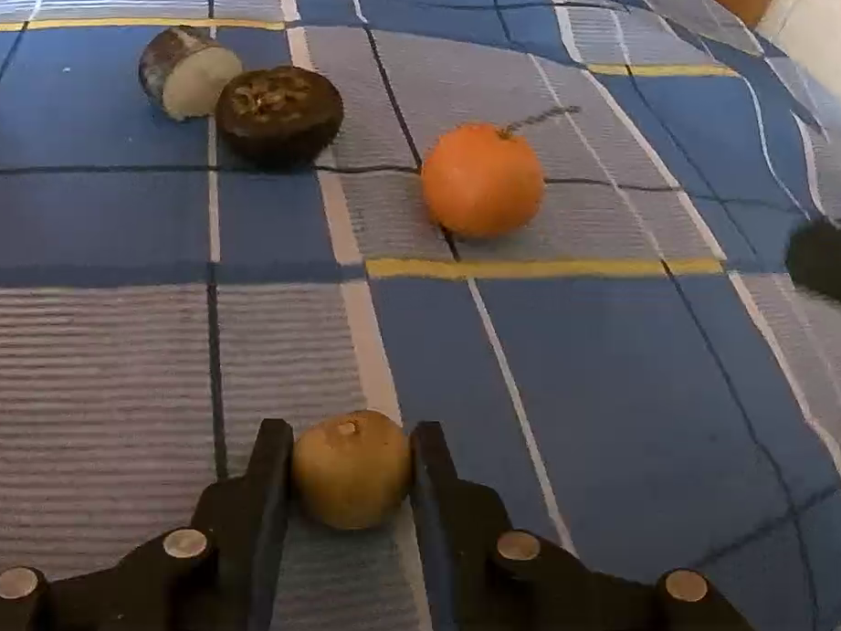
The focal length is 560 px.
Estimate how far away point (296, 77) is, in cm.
18.6
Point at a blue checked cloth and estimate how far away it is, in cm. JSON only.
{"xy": [85, 306], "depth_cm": 14.0}
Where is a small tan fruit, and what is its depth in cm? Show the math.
Pixel: (349, 462)
Opposite edges: (296, 487), (410, 456)
Apparent span = √((410 − 296)² + (487 − 456)²) = 118 px
Real span ≈ 2.3 cm
Distance from the camera = focal length × real span ÷ apparent span = 560 × 2.3 ÷ 118 = 10.9 cm
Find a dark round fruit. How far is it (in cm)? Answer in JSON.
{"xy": [278, 116], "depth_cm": 17.6}
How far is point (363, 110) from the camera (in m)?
0.221
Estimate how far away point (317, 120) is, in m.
0.182
